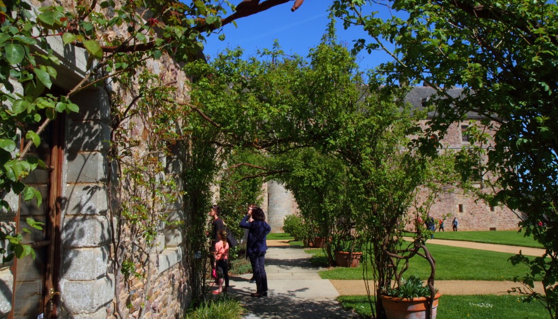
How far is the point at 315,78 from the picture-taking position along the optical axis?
6.14 m

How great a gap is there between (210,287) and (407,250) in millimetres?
3302

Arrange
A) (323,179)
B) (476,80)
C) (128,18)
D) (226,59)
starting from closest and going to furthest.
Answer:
(128,18) → (476,80) → (226,59) → (323,179)

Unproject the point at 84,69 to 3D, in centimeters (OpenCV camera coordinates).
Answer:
(-135, -62, 303)

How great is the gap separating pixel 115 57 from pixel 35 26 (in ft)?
2.36

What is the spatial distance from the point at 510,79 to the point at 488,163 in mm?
661

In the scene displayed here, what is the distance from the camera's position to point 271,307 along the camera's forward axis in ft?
22.4

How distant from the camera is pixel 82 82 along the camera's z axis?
2.45 m

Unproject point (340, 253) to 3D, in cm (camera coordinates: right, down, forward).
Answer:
(160, 247, 1142)

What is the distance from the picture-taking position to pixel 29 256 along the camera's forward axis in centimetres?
281

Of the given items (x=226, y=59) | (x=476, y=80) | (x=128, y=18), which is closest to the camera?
(x=128, y=18)

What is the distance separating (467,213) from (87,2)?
35.8 metres

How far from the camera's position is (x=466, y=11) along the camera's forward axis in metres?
3.54

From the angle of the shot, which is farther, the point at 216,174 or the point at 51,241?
the point at 216,174

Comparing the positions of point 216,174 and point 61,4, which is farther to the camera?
point 216,174

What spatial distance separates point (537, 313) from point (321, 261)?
6362 mm

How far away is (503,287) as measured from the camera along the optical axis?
839cm

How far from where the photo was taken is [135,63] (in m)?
2.84

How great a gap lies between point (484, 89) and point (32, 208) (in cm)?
338

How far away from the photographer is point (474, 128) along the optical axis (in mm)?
4328

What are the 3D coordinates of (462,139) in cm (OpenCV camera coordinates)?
(1481, -161, 3512)

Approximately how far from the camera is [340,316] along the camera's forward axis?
630 centimetres
